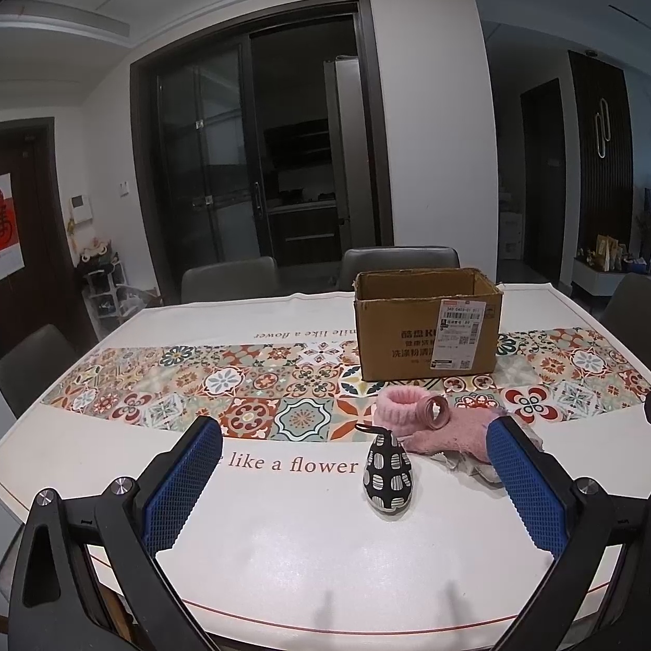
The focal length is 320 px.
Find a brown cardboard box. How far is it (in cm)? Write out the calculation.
Position in the image: (397, 303)
Endpoints: (356, 327), (499, 318)
Span in the image = √((499 - 356)² + (327 - 318)²) = 143 px
Actual span ≈ 23.0 cm
Depth = focal length × actual span / span in the image = 320 × 23.0 / 143 = 51.5 cm
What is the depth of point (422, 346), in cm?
50.5
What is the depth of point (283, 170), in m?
3.533
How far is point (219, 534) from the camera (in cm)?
29.4
